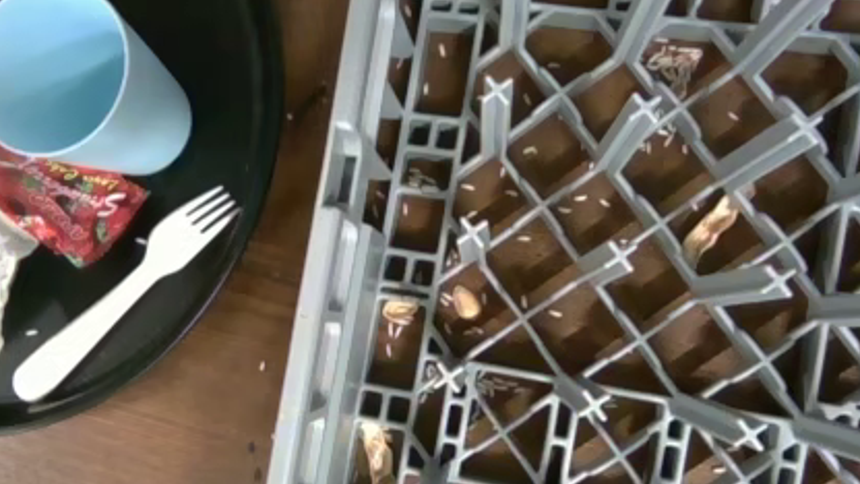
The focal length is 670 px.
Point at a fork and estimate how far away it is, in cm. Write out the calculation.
Position in the image: (193, 226)
Endpoints: (15, 392), (226, 193)
Span in the image = √((226 − 15)² + (392 − 193)²) = 290 px
True span ≈ 16.1 cm
Distance from the camera = focal length × true span / span in the image = 670 × 16.1 / 290 = 37.2 cm
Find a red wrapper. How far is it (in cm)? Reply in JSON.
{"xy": [73, 205], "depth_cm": 35.6}
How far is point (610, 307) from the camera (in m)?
0.310
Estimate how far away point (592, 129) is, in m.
0.324
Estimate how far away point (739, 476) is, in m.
0.297
